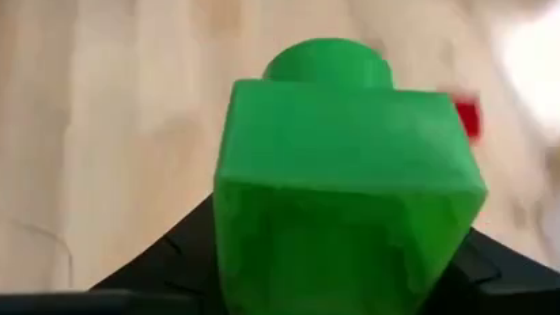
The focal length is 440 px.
**Question:** Going by depth from the camera, is the spot at column 57, row 78 the nearer one relative to the spot at column 409, row 120?
**Answer:** No.

**Question:** The spot at column 95, row 125 and the spot at column 344, row 234: which is further from the camera? Tell me briefly.
**Answer:** It would be the spot at column 95, row 125.

**Question:** What's the camera depth reading for the spot at column 447, row 310 in cm? Tell me briefly.
**Answer:** Its depth is about 6.7 centimetres.

**Question:** Does the spot at column 98, row 26 lie farther from the camera than the spot at column 450, row 118?
**Answer:** Yes.

